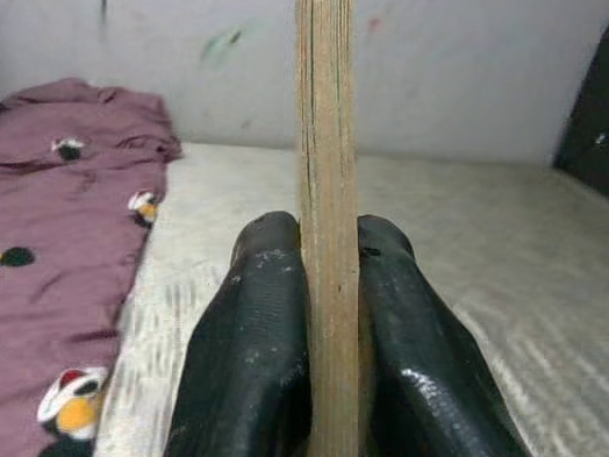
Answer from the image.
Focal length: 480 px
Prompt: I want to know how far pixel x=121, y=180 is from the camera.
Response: 99.8cm

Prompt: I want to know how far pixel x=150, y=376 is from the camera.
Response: 59.8cm

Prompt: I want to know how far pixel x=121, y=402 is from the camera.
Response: 55.8cm

